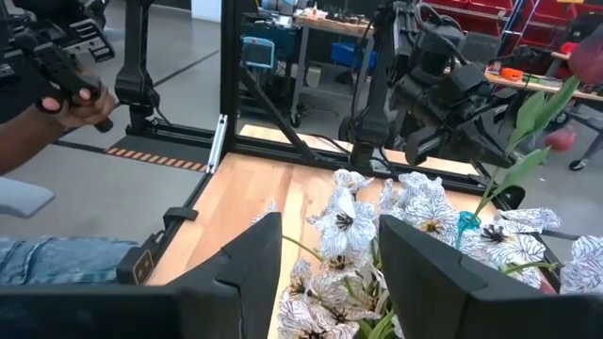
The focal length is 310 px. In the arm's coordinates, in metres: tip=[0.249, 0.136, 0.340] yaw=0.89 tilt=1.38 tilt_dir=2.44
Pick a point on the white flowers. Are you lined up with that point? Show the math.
White flowers: at (350, 226)
Where the gripper would land if lowered vertically: (318, 309)
Gap right in the image ≈ 0.017 m
Gap up in the image ≈ 0.041 m
Image right, in the arm's axes = (cos(yaw), sin(yaw)) = (cos(0.89), sin(0.89)) = (0.629, 0.777)
Image up, in the arm's axes = (-sin(yaw), cos(yaw)) = (-0.777, 0.629)
Move = gap right * image right + gap up * image up = 0.017 * (0.629, 0.777) + 0.041 * (-0.777, 0.629) = (-0.021, 0.039) m
Target = tip + move = (0.249, 0.136) + (-0.021, 0.039) = (0.228, 0.175) m
Length of the move = sqrt((-0.021)^2 + 0.039^2) = 0.044 m
Lined up (within 0.02 m)? 0.044 >= 0.02, so no
